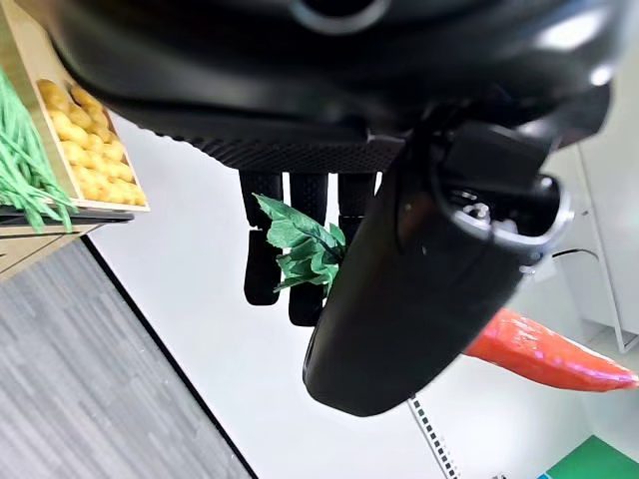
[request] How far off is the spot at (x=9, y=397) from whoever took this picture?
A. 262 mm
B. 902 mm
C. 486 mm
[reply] B
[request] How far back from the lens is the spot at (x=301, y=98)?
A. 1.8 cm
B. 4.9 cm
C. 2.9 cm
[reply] B
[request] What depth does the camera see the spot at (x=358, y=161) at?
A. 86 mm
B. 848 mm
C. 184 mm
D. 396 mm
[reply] A
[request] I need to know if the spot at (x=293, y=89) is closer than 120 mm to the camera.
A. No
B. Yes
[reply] B
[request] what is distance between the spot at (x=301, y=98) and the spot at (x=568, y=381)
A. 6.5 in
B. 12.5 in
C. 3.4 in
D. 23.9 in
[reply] A
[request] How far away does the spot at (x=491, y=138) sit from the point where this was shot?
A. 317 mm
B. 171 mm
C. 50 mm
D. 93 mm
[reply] C
